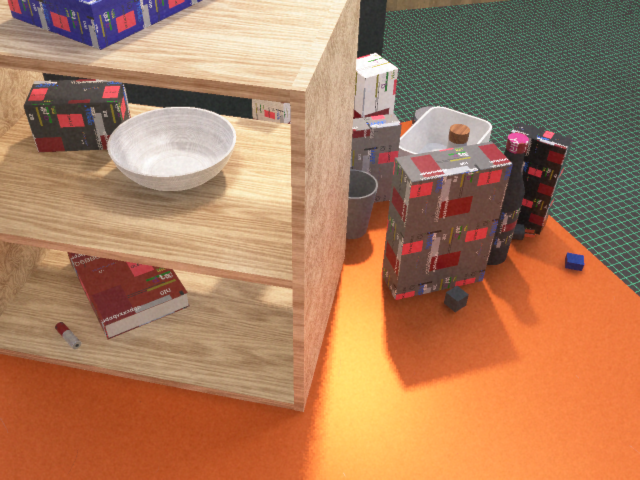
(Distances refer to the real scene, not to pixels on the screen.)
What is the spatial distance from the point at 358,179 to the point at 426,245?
0.217 metres

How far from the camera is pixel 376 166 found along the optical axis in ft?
3.840

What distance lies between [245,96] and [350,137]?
373mm

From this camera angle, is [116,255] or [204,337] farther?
[204,337]

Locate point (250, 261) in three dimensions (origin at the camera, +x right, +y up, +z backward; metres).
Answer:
(-0.078, -0.024, -0.746)

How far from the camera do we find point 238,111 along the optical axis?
5.196 feet

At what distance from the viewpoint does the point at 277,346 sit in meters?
0.952

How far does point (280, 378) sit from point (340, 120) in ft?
1.183

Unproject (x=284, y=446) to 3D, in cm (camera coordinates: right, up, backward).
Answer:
(-4.6, -26.5, -84.7)

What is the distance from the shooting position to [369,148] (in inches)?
44.88

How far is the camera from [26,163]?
878 millimetres

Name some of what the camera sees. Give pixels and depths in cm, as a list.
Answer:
- bowl (172, 147): 89.8 cm

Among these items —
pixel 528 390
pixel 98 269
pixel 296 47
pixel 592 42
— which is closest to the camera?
pixel 296 47

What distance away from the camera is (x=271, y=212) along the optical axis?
31.95 inches

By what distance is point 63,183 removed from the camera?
84.7cm

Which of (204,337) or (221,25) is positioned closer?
(221,25)

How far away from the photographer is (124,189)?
0.840m

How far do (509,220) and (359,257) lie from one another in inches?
9.87
